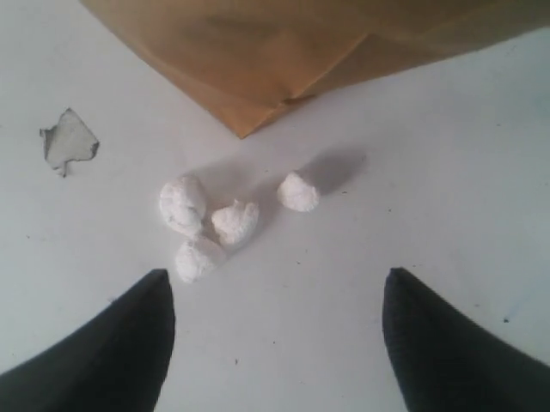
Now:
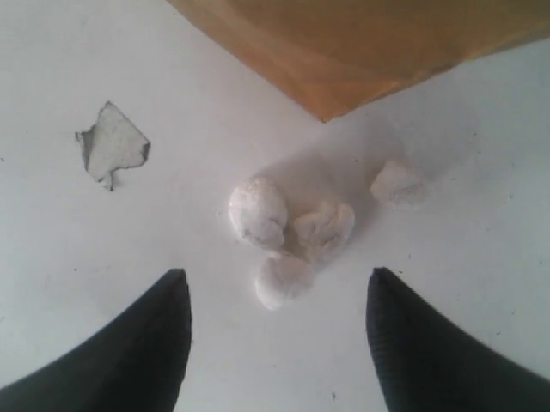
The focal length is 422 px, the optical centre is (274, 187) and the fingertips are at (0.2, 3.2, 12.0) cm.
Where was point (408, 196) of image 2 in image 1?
[305, 202]
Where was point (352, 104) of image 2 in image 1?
[253, 125]
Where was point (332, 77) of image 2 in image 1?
[234, 102]
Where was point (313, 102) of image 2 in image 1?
[230, 122]
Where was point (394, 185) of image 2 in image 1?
[293, 193]
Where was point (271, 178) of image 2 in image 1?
[196, 177]
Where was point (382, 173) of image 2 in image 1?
[285, 182]
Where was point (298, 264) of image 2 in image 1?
[211, 247]
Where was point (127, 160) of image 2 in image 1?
[79, 154]
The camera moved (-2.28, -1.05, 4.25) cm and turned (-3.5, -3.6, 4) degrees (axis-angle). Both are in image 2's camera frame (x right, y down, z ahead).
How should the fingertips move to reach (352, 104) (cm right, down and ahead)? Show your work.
Match in image 1: (253, 125)
Lens distortion: small
With the camera's turn undone = (253, 125) rotated by (3.5, 3.6, -4) degrees = (274, 99)
Disparity in x = 274 - 352 = -78 px
Pixels from centre = 274 - 274 = 0 px
Depth = (focal length * move right - pixels from centre * move ahead) / disparity = (422 * (-2.28) - 0 * 4.25) / (-78) = (-962.16 - 0) / (-78) = -962.16 / (-78) = 12.3 cm
Right of the camera = (x - centre x) * depth / focal length = (352 - 274) * 12.3 / 422 = 2.3 cm
Down from the camera = (y - centre y) * depth / focal length = (104 - 187) * 12.3 / 422 = -2.4 cm
Offset = (right, down, depth) - fingertips = (2.3, -2.4, 12.3) - (0.2, 3.2, 12.0) = (2.1, -5.6, 0.3) cm
If I closed now, would that point be between the fingertips? no
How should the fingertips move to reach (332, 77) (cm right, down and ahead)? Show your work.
Match in image 1: (234, 102)
Lens distortion: small
With the camera's turn undone = (234, 102) rotated by (3.5, 3.6, -4) degrees = (253, 77)
Disparity in x = 253 - 332 = -79 px
Pixels from centre = 253 - 274 = -21 px
Depth = (focal length * move right - pixels from centre * move ahead) / disparity = (422 * (-2.28) - (-21) * 4.25) / (-79) = (-962.16 - (-89.25)) / (-79) = -872.91 / (-79) = 11.0 cm
Right of the camera = (x - centre x) * depth / focal length = (332 - 274) * 11.0 / 422 = 1.5 cm
Down from the camera = (y - centre y) * depth / focal length = (77 - 187) * 11.0 / 422 = -2.9 cm
Offset = (right, down, depth) - fingertips = (1.5, -2.9, 11.0) - (0.2, 3.2, 12.0) = (1.3, -6.1, -1.0) cm
If I closed now, would that point be between the fingertips? no
